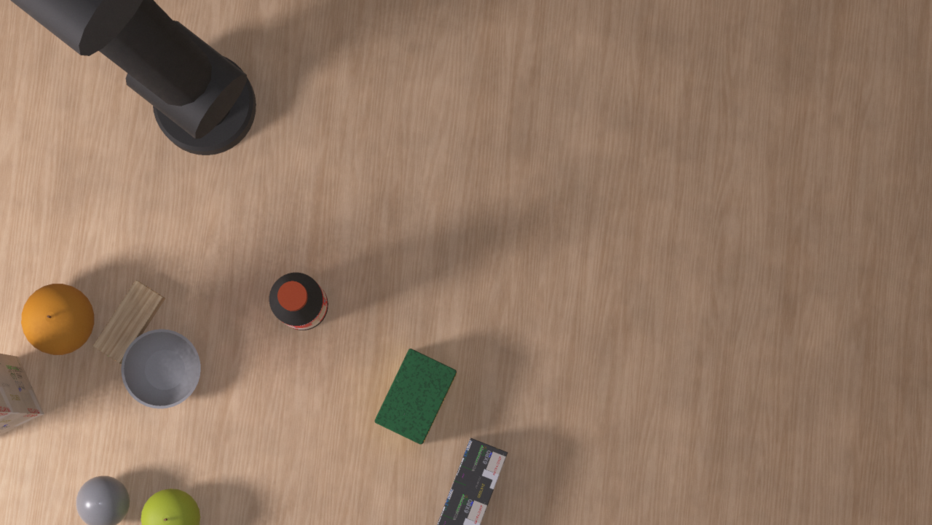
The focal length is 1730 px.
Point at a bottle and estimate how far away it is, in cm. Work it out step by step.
Location: (298, 301)
Endpoints: (280, 319), (317, 283)
Size in pixels = sqrt((317 - 280)**2 + (319 - 283)**2) = 52 px
Physical size ~ 5.4 cm
Depth = focal length * physical size / size in pixels = 1730 * 5.4 / 52 = 179.7 cm
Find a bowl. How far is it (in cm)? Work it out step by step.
Location: (161, 368)
Endpoints: (132, 397), (189, 340)
Size in pixels = sqrt((189 - 132)**2 + (397 - 340)**2) = 81 px
Physical size ~ 8.5 cm
Depth = focal length * physical size / size in pixels = 1730 * 8.5 / 81 = 181.5 cm
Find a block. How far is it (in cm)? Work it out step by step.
Location: (129, 321)
Endpoints: (107, 355), (150, 289)
Size in pixels = sqrt((150 - 107)**2 + (355 - 289)**2) = 79 px
Physical size ~ 8.6 cm
Depth = focal length * physical size / size in pixels = 1730 * 8.6 / 79 = 188.3 cm
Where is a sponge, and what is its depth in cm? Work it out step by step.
Location: (416, 396)
Endpoints: (398, 433), (433, 359)
Size in pixels = sqrt((433 - 398)**2 + (433 - 359)**2) = 82 px
Physical size ~ 8.7 cm
Depth = focal length * physical size / size in pixels = 1730 * 8.7 / 82 = 183.5 cm
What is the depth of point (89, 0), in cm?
126.0
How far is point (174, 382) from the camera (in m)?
1.90
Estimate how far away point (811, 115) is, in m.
1.94
